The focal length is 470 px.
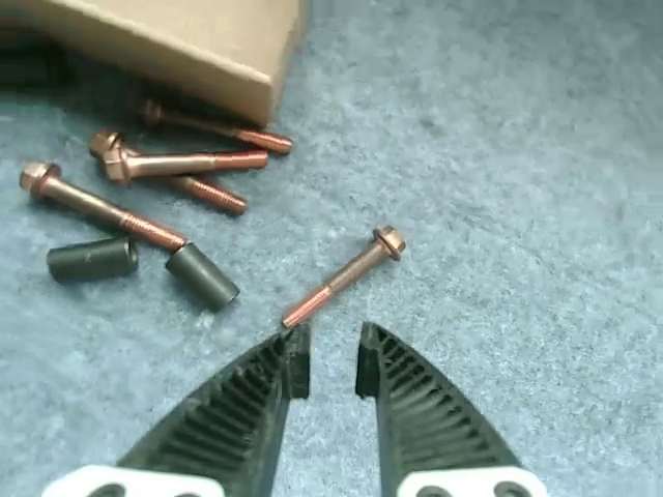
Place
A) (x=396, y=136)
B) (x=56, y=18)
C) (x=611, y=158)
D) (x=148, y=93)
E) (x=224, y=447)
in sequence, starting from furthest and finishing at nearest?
(x=611, y=158) > (x=396, y=136) > (x=148, y=93) > (x=56, y=18) > (x=224, y=447)

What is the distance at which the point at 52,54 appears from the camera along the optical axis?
8.56 inches

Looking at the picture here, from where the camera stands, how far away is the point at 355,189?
25.1cm

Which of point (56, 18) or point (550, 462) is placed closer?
point (56, 18)

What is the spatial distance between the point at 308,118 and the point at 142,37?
0.09 m

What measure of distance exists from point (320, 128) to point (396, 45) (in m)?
0.07

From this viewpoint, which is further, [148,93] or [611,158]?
[611,158]

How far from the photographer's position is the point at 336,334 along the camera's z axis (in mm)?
244

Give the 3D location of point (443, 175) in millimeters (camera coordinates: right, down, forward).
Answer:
(56, -41, 261)

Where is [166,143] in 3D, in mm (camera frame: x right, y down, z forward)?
(-88, -53, 234)

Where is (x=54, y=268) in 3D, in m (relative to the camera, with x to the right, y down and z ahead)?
(-0.127, 0.009, 0.206)

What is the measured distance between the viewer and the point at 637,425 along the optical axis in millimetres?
277

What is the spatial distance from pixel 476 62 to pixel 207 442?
0.26 m

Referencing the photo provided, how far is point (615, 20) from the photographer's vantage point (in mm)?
292

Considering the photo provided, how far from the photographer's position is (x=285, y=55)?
0.680 feet

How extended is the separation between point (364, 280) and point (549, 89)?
160 millimetres

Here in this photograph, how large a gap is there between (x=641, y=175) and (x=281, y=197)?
0.22m

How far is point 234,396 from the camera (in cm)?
9.7

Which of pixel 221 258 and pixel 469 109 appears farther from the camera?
pixel 469 109

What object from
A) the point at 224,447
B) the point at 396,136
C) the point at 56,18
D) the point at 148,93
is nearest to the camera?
the point at 224,447

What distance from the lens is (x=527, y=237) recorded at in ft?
0.88

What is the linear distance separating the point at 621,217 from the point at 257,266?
0.712 feet

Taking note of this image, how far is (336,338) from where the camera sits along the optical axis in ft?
0.80
